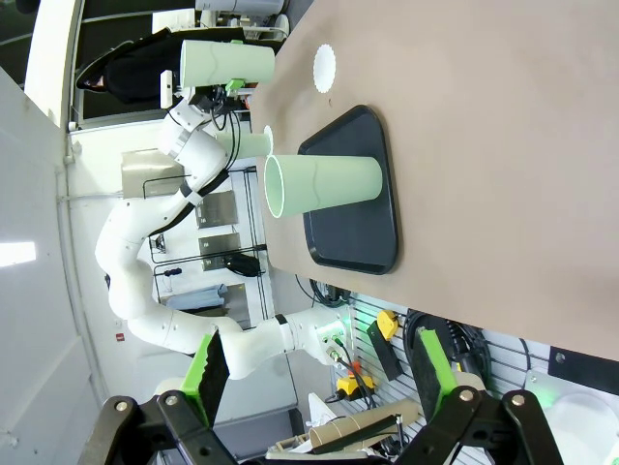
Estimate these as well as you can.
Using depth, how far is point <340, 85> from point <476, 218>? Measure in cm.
35.6

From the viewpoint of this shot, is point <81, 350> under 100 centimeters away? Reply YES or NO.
NO

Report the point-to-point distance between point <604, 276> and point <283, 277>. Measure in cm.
377.2

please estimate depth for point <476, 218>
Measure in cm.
35.2

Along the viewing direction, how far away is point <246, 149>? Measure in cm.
96.8

